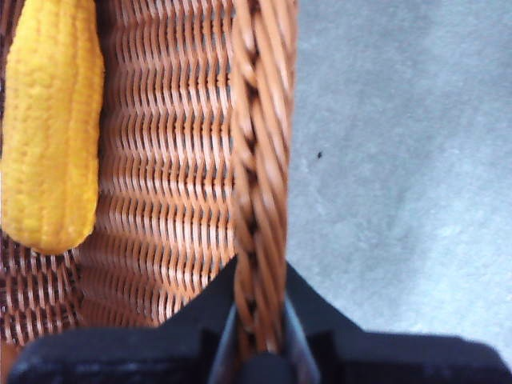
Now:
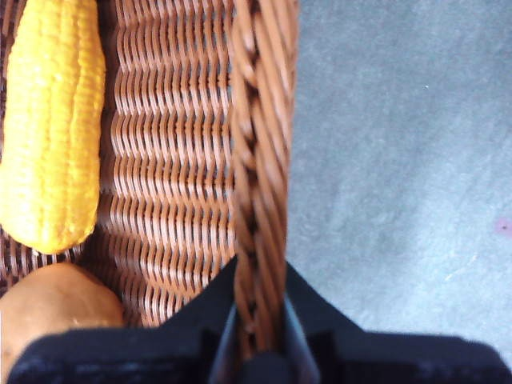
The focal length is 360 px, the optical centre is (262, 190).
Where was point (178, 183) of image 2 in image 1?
moved
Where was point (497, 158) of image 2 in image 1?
out of view
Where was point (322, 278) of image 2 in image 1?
[377, 287]
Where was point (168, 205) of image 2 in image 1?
moved
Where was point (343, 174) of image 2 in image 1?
[411, 182]
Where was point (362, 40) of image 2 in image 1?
[445, 46]
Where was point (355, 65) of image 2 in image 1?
[436, 71]
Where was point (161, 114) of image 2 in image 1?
moved
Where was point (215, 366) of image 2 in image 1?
on the gripper
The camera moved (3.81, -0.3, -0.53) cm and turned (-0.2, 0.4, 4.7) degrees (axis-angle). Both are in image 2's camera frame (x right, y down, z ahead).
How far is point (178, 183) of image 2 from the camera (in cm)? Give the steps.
Match in image 1: it moved, so can't triangulate
Depth by eye ≈ 18.1 cm
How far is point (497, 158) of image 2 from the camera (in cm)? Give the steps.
Match in image 1: out of view, so can't triangulate
Depth by eye ≈ 21.3 cm
